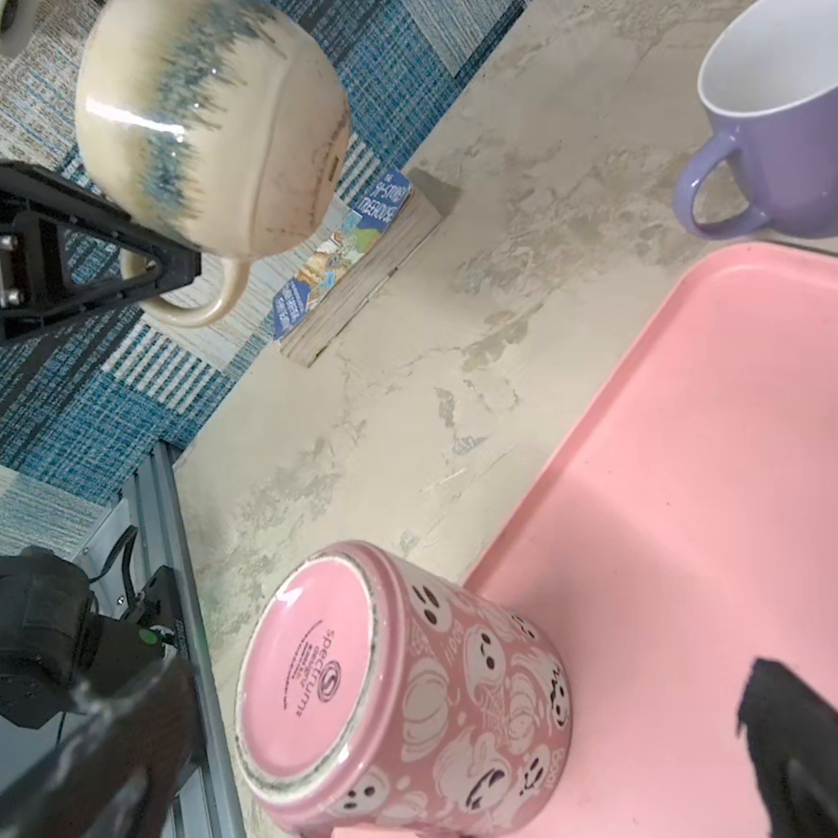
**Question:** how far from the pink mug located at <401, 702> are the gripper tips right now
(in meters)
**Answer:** 0.099

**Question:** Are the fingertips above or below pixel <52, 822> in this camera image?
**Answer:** above

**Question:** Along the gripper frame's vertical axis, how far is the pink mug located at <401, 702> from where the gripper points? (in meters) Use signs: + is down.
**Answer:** 0.080

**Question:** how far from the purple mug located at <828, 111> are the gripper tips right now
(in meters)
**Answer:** 0.253

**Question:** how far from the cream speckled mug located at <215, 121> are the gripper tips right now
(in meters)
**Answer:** 0.193

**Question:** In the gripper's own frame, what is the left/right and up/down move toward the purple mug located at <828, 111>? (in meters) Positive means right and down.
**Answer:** 0.151, -0.072

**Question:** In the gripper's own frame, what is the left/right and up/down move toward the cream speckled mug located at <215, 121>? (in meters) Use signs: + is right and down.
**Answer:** -0.086, -0.071

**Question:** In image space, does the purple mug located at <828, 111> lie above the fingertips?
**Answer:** yes

